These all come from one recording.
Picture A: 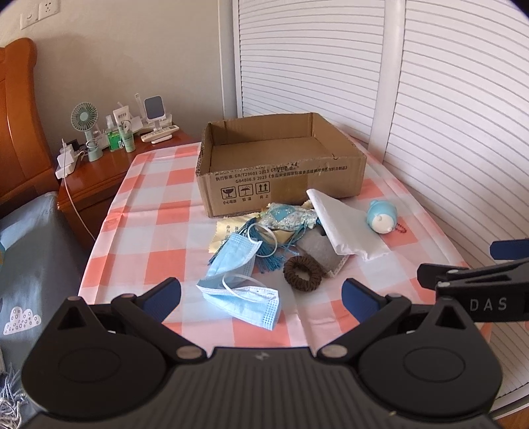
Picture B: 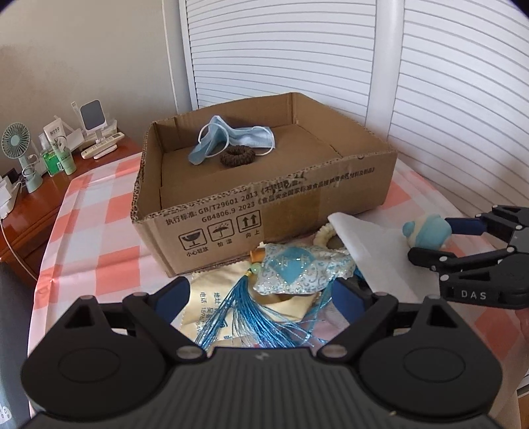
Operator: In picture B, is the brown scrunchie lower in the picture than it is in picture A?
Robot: No
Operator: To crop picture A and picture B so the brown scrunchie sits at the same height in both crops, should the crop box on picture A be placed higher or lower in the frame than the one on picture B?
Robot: Lower
